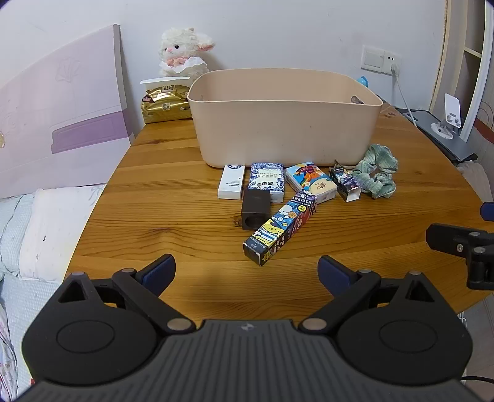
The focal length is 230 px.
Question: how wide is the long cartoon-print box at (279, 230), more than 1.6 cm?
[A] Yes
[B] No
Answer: A

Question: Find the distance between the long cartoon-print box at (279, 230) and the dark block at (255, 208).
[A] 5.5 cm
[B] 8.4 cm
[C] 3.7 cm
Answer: C

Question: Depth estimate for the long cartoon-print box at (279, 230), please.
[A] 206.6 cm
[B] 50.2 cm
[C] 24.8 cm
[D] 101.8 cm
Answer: C

